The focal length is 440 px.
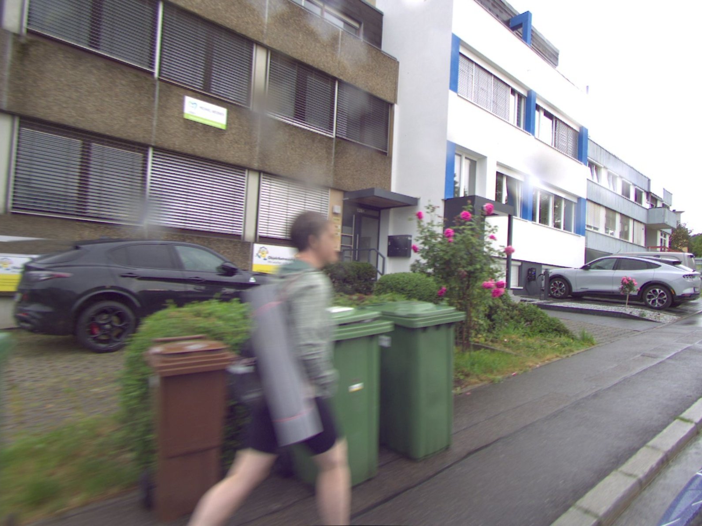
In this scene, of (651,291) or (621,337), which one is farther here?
(651,291)

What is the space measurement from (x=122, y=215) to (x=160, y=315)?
11.9ft

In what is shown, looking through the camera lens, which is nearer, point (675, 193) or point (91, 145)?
point (91, 145)

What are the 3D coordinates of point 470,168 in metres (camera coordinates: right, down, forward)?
(4.14, -3.16, 14.90)

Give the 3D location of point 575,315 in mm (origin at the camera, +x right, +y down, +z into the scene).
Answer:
(5567, 1253, 10652)

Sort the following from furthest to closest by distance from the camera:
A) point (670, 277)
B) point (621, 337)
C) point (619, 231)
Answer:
point (619, 231) > point (670, 277) > point (621, 337)

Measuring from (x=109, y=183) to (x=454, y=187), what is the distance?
9.11 meters

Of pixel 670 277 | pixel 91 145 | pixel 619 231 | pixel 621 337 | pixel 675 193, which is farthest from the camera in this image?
pixel 675 193

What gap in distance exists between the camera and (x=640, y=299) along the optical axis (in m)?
13.4

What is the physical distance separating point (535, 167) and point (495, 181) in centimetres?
300

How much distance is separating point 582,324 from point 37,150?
37.9 feet

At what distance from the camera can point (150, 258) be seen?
6925 mm

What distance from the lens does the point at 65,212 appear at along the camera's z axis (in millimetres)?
8727

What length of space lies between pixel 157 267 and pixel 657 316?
11622 mm

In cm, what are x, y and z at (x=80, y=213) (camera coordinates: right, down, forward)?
(-539, -95, 883)

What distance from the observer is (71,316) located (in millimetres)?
6201

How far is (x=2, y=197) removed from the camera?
8.08 metres

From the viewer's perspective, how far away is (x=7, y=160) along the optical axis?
813cm

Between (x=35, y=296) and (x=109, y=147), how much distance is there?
437cm

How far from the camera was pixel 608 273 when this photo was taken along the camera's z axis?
45.9ft

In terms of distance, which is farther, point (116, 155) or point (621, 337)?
point (116, 155)

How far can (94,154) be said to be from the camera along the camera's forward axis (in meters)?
9.10

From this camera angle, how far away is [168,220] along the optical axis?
9963 millimetres
